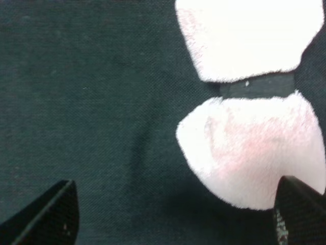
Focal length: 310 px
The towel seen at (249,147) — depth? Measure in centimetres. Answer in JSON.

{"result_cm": 21.3}

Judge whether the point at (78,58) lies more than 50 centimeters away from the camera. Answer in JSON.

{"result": false}

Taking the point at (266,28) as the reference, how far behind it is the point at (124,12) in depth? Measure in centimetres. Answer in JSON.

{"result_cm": 7.5}

